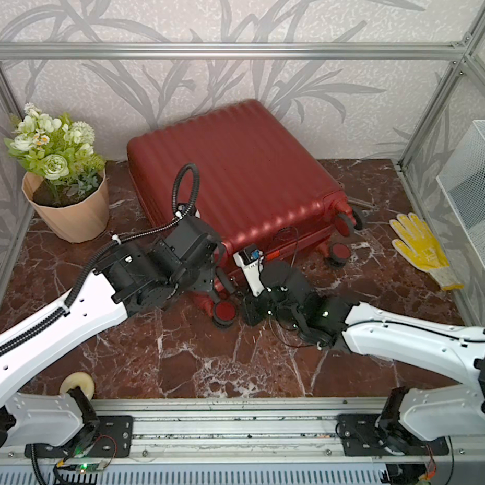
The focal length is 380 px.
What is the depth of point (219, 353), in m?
0.857
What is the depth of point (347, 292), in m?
0.953
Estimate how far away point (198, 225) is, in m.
0.531
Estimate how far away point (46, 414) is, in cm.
55.5
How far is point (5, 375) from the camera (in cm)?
40.5
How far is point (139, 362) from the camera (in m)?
0.843
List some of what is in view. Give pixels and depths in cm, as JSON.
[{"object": "beige slotted plastic scoop", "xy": [359, 186], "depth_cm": 117.8}, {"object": "green white artificial flowers", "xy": [70, 167], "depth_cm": 86.2}]
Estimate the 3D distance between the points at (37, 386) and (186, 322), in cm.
34.1
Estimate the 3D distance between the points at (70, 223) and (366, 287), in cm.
75.7
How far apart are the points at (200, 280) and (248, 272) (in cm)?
13.4
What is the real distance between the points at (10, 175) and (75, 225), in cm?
31.3
